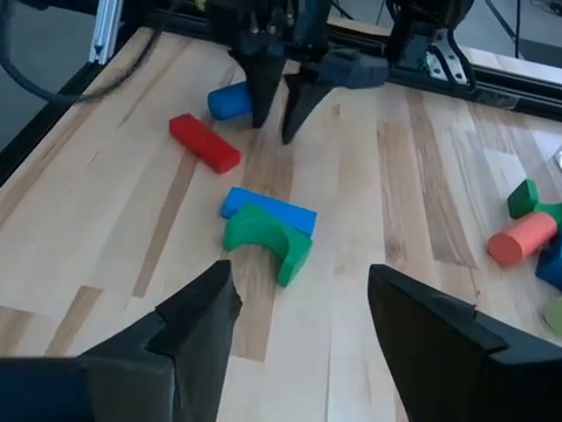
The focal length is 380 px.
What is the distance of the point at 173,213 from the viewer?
311 mm

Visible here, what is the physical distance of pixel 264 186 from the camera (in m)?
0.350

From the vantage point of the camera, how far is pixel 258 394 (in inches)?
9.16

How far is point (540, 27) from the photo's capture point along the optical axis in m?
3.438

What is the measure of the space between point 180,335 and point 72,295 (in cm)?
22.6

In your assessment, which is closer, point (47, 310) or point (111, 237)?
point (47, 310)

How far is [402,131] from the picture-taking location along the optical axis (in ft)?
1.474

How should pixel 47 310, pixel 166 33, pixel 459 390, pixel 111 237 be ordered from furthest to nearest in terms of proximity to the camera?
pixel 166 33 > pixel 111 237 > pixel 47 310 > pixel 459 390

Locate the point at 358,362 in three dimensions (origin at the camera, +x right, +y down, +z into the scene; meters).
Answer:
(0.053, 0.103, 0.258)

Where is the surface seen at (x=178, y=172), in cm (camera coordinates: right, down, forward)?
(-9.3, -3.4, 34.1)

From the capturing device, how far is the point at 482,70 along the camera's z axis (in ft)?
1.807

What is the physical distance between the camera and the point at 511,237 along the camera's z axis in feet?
1.071

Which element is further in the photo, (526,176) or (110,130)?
(526,176)

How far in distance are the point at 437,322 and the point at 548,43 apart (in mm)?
4060

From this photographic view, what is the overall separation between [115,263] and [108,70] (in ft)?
0.852

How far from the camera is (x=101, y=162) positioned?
332 mm

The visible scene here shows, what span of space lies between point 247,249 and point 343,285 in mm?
80

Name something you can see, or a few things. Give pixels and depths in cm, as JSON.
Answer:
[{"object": "green arch", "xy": [268, 238], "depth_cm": 29.6}]
